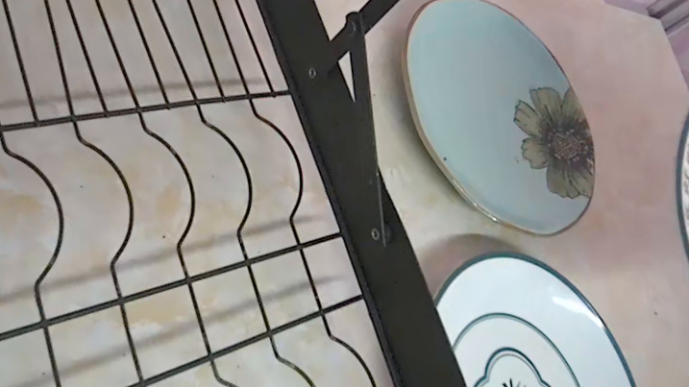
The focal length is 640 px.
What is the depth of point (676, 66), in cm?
73.9
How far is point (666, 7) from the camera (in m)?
0.79
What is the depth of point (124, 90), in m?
0.36
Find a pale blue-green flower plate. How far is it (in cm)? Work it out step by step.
Location: (489, 117)
Opposite edges: (424, 5), (571, 225)
Size in the image = √((571 − 424)² + (225 − 5)²) = 265 px
True size ≈ 20.4 cm
Distance = focal length × true size ÷ size in the image = 640 × 20.4 ÷ 265 = 49.3 cm
